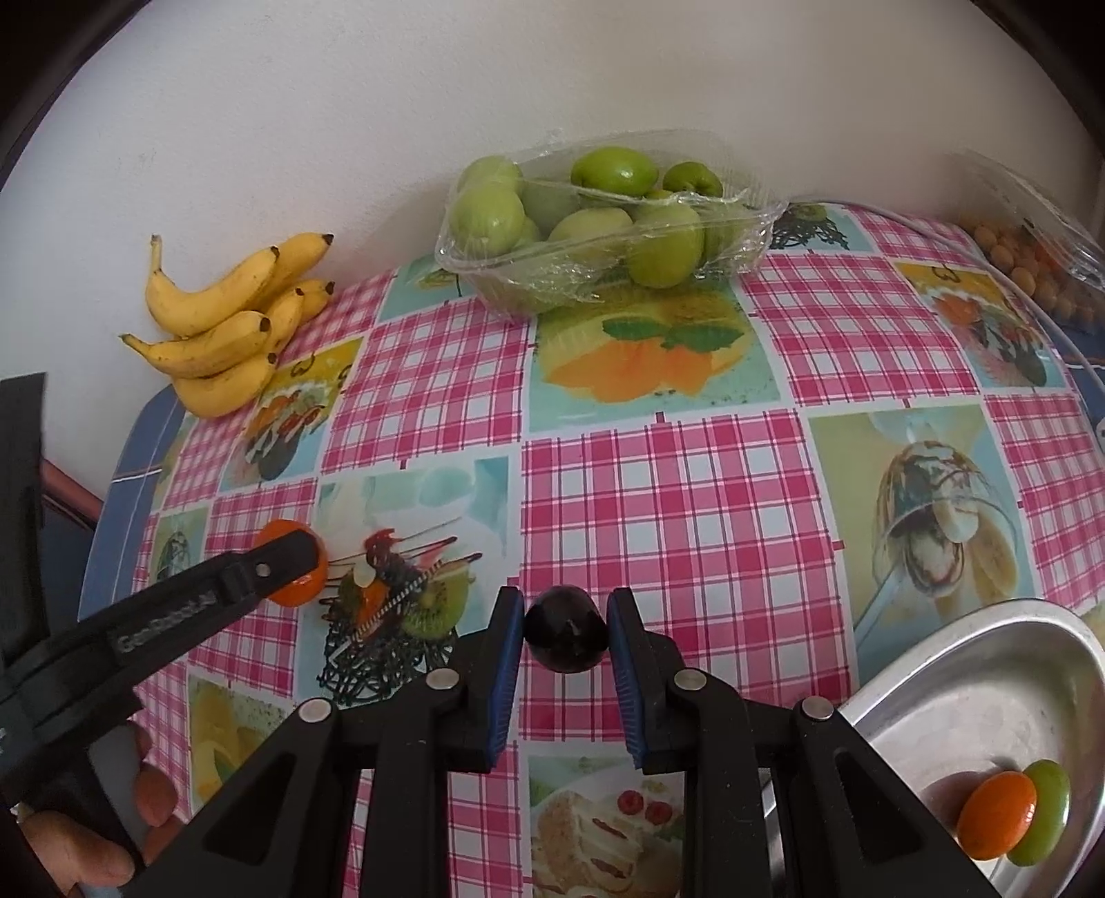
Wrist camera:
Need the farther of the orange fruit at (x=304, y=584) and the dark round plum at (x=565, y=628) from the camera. The orange fruit is more distant.
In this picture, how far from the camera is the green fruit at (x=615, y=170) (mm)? It's 183 millimetres away.
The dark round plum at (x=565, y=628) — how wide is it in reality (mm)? It's about 22 millimetres across.
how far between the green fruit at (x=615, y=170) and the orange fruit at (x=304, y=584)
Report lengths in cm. Approximately 26.1 centimetres.
